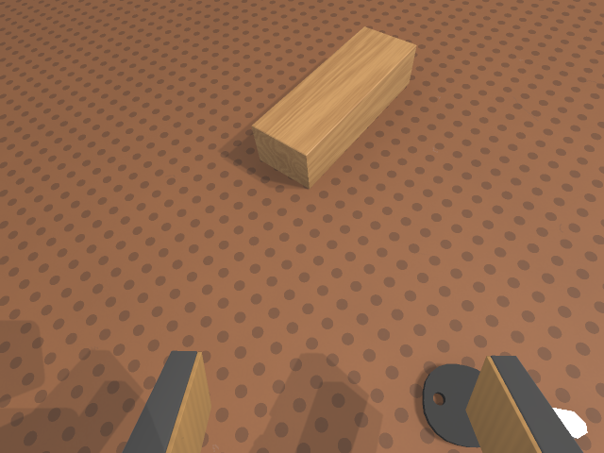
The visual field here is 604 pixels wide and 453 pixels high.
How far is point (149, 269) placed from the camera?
160 millimetres

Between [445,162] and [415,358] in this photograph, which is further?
[445,162]

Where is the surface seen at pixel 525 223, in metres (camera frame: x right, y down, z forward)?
(0.096, -0.001, 0.158)

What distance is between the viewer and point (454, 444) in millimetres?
118

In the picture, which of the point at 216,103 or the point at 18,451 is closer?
the point at 18,451

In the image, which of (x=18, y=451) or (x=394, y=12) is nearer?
(x=18, y=451)

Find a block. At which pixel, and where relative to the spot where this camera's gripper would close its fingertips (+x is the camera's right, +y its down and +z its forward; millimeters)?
[333, 106], offset (5, -94, 80)

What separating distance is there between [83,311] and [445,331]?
0.145 m

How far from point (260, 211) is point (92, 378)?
0.306 ft

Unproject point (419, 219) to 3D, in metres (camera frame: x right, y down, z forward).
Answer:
(0.052, -0.003, 0.163)

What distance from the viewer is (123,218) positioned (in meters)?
0.176

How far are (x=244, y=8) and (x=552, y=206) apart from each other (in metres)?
0.235

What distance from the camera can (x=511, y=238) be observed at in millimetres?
155

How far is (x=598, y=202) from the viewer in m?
0.161

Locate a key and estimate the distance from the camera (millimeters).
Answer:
[455,403], 122 millimeters

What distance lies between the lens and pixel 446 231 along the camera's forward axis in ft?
0.521

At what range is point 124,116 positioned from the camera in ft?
0.703

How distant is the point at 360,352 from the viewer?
0.136 metres

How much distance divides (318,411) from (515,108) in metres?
0.178
